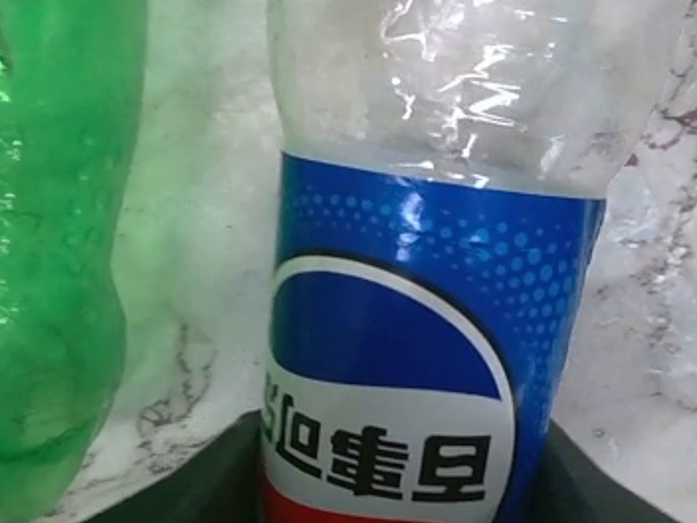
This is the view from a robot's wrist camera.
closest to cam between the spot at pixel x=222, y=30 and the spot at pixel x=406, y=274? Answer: spot at pixel x=406, y=274
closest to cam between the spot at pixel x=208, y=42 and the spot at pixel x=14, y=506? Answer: spot at pixel x=14, y=506
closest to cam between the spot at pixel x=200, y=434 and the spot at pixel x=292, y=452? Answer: spot at pixel x=292, y=452
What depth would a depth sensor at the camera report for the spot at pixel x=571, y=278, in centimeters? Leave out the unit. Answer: 10.6
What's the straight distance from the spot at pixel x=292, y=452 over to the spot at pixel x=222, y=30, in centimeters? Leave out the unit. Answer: 8.7
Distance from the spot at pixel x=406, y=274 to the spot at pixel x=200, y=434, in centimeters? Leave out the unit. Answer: 9.1
